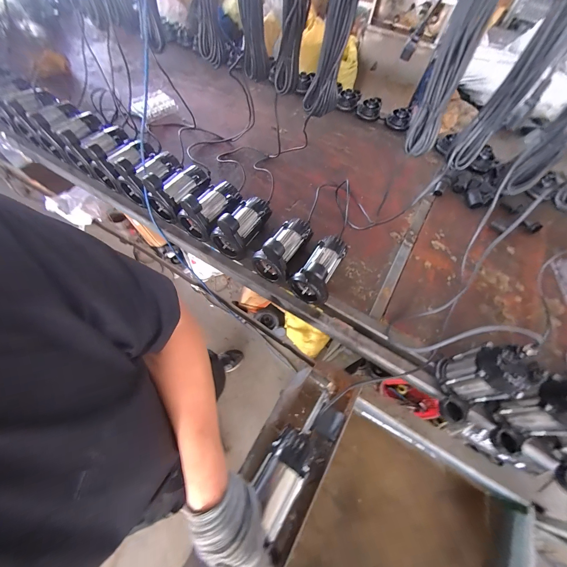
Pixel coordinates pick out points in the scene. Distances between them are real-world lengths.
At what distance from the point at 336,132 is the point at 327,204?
1.615 ft

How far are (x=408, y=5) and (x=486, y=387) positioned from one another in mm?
2521

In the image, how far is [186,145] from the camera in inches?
40.72

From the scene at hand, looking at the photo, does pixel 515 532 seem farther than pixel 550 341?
No

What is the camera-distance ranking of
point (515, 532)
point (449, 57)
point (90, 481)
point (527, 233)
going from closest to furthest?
point (90, 481) < point (449, 57) < point (515, 532) < point (527, 233)

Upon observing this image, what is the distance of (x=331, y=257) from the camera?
730 millimetres

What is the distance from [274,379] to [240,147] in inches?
43.12

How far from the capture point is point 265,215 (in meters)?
0.82

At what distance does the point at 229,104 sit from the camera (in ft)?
4.08

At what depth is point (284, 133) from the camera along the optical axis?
1123mm

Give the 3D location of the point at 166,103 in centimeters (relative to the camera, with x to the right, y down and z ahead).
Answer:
(-53.5, -82.3, 115.2)

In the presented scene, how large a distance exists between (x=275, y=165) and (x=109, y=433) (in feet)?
3.28

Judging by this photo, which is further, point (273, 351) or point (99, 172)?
point (273, 351)

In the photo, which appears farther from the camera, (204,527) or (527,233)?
(527,233)

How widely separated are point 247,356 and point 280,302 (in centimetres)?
73.4

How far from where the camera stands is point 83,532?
0.21 metres

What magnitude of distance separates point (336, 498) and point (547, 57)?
3.164 feet

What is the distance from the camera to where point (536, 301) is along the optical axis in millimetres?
809

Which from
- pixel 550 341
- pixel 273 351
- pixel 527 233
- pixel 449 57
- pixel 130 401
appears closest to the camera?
pixel 130 401

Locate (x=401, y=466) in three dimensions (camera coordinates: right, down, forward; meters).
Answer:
(0.300, 0.465, 0.638)

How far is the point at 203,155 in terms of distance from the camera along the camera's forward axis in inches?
41.11

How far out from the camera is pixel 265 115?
111.8 centimetres

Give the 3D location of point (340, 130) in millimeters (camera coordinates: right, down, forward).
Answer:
(272, -728, 1193)
